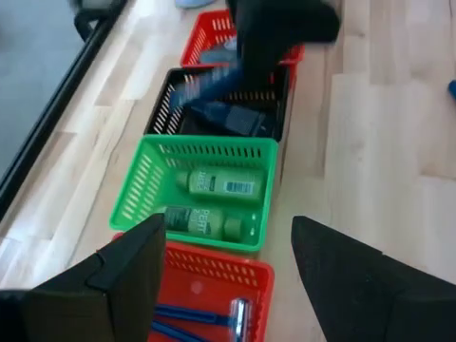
If I want the jaws centered on the red basket @ (213, 291) vertically in the wrist view, how far up or down do I go? Give it in centimeters.
=> Down: 15.4 cm.
